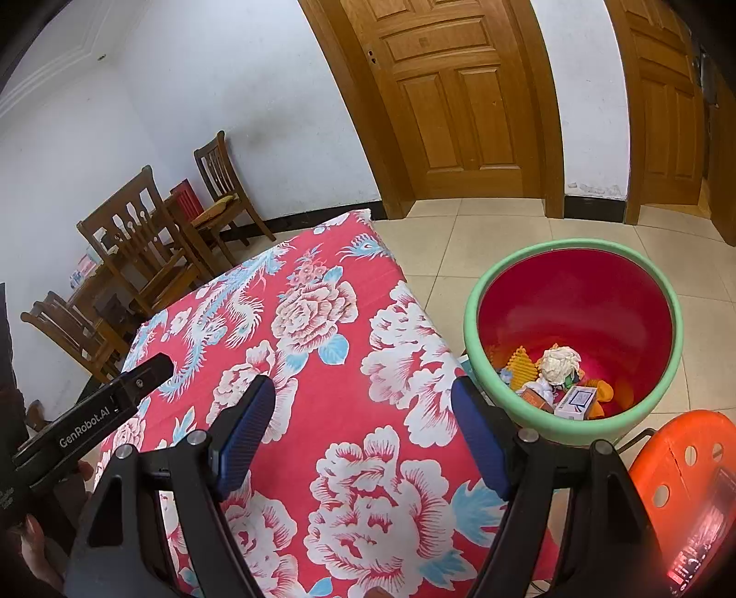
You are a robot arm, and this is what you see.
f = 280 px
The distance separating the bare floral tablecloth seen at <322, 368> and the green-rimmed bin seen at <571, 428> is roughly 226 mm.
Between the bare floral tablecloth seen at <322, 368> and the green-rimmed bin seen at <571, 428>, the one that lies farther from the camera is the bare floral tablecloth.
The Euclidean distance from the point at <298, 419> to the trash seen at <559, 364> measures 383 mm.
